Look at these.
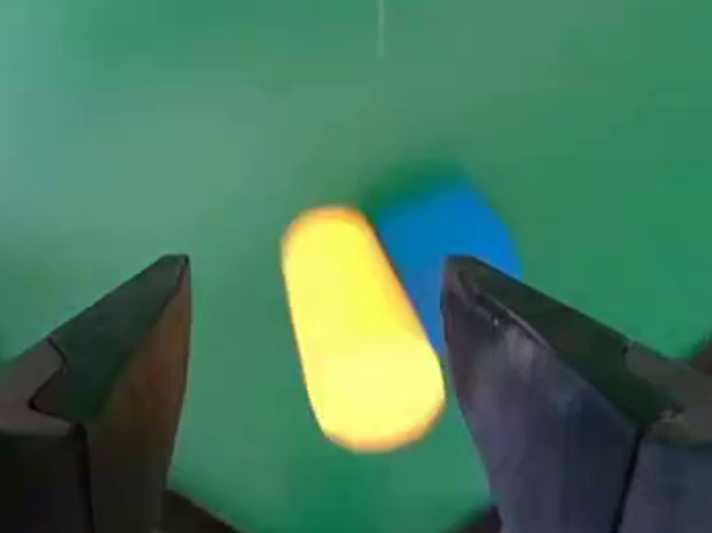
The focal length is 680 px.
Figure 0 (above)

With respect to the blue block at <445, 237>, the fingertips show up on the left side of the frame.
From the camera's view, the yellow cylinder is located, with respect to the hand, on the right.
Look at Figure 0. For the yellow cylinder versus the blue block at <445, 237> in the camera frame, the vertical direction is down.
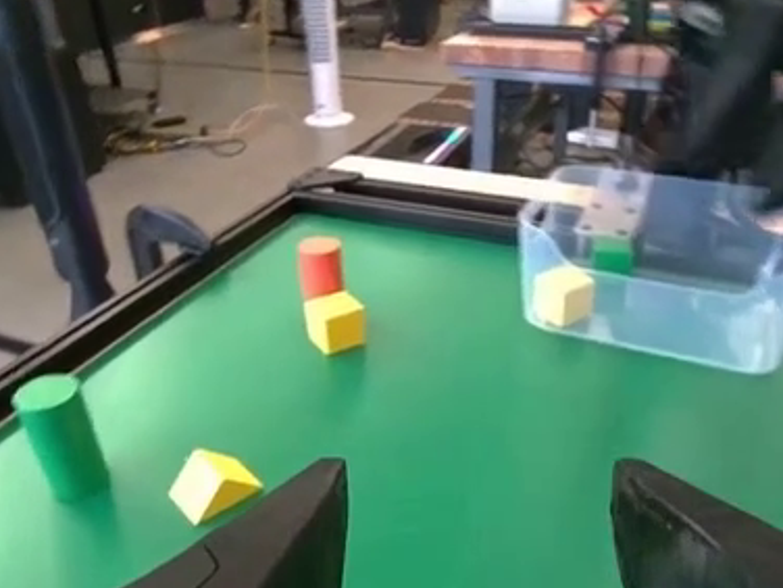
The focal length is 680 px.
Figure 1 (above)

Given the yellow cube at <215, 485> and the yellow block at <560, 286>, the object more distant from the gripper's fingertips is the yellow block.
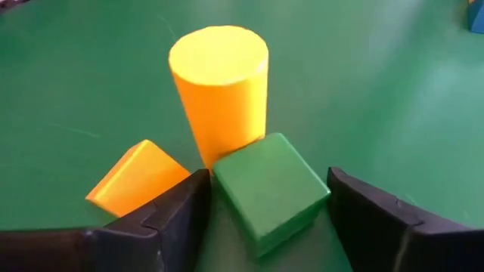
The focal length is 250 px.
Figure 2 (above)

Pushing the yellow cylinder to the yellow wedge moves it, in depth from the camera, farther
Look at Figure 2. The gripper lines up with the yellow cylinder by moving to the left.
